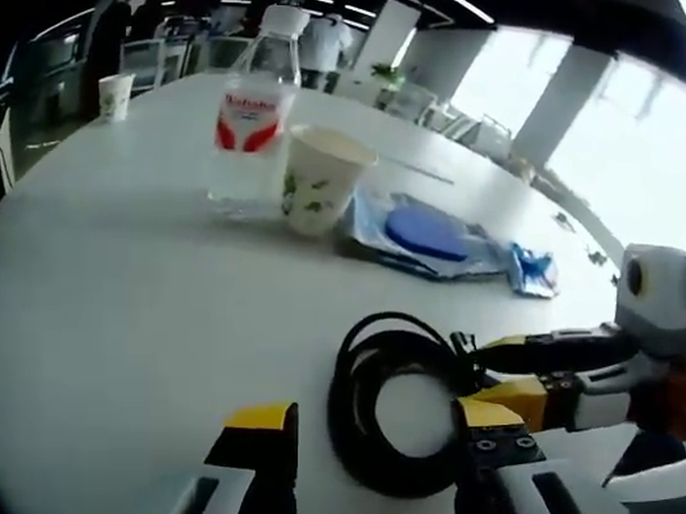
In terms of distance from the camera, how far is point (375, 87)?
276.7 centimetres

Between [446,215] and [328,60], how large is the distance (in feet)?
8.658

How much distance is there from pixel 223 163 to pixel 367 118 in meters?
0.665

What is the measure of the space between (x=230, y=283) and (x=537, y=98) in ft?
11.532

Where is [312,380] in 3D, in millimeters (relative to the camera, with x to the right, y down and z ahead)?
(-18, 70, 148)

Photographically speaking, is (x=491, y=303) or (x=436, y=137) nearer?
(x=491, y=303)

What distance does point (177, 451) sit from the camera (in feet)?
0.301

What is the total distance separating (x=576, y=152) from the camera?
70.72 inches

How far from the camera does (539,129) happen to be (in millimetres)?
2188

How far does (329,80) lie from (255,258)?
10.034 ft

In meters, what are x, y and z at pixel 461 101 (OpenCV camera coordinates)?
(1.741, -2.466, 3.547)

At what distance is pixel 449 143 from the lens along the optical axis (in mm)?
976

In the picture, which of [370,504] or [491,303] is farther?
[491,303]

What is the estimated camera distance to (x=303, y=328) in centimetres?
17.3

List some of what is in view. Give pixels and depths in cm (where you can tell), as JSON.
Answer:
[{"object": "black coiled cable", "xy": [399, 403]}, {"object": "white table", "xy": [117, 291]}, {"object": "paper cup", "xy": [318, 177], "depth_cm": 19.6}, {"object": "clear water bottle", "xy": [244, 129]}]

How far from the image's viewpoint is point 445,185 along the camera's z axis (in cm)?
50.9

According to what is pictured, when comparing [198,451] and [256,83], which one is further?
[256,83]

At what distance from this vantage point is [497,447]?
6.2 centimetres
